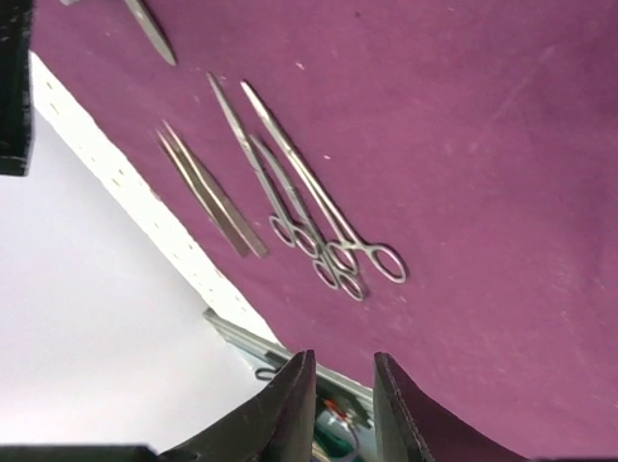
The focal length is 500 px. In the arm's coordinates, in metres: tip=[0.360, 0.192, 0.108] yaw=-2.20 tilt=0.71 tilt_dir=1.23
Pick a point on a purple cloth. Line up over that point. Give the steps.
Purple cloth: pixel (537, 140)
Spot straight below the gripper: (506, 171)
Offset right in the image ≈ 0.007 m
Offset up in the image ≈ 0.020 m
Image right, in the arm's axes = (cos(yaw), sin(yaw)) = (cos(-2.20), sin(-2.20)) = (-0.589, -0.808)
Image up, in the arm's axes = (-sin(yaw), cos(yaw)) = (0.808, -0.589)
Move = offset right · image right + offset up · image up = 0.007 · (-0.589, -0.808) + 0.020 · (0.808, -0.589) = (0.012, -0.017) m
Goal = tip + move = (0.360, 0.192) + (0.012, -0.017) = (0.372, 0.175) m
Distance to move = √(0.012² + (-0.017)²) = 0.021 m
Lined up already (within 0.02 m)? 0.021 ≥ 0.02, so no
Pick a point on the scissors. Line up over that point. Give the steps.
Scissors: pixel (339, 250)
Spot straight below the gripper: (506, 171)
Offset right in the image ≈ -0.086 m
Offset up in the image ≈ -0.134 m
Image right, in the arm's axes = (cos(yaw), sin(yaw)) = (cos(-2.20), sin(-2.20)) = (-0.589, -0.808)
Image up, in the arm's axes = (-sin(yaw), cos(yaw)) = (0.808, -0.589)
Move = offset right · image right + offset up · image up = -0.086 · (-0.589, -0.808) + (-0.134) · (0.808, -0.589) = (-0.058, 0.148) m
Goal = tip + move = (0.360, 0.192) + (-0.058, 0.148) = (0.302, 0.340) m
Distance to move = √((-0.058)² + 0.148²) = 0.159 m
Lined up already (within 0.02 m)? 0.159 ≥ 0.02, so no
